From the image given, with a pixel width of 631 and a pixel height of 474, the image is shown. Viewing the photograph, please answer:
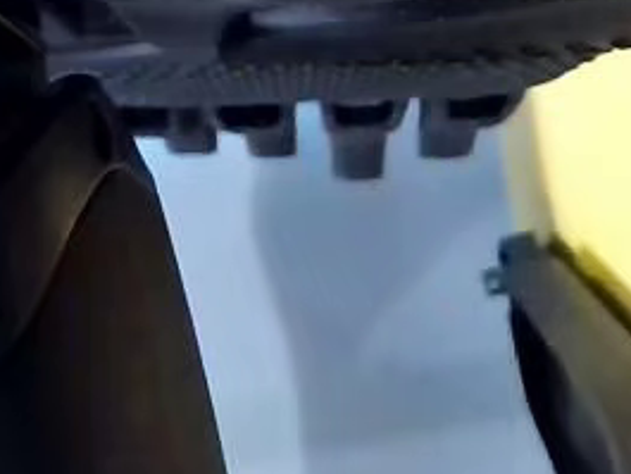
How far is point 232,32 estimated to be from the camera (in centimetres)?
7.0

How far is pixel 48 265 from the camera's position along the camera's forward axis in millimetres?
60

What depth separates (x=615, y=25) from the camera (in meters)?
0.07

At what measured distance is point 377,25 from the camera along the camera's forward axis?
0.07m

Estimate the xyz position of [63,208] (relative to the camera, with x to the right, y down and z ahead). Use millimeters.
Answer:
(-23, -3, 63)

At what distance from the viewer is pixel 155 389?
0.246ft

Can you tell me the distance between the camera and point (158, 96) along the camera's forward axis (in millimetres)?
94

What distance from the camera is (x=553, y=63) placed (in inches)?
3.28

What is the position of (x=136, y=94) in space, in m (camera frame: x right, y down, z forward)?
(-0.023, -0.018, 0.090)

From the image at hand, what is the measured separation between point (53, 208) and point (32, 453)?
0.02 meters

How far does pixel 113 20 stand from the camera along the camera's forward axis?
0.07 metres

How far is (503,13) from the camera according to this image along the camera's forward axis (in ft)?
0.23

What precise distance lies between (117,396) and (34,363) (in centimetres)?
1.3

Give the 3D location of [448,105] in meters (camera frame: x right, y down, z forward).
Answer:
(0.017, -0.017, 0.097)
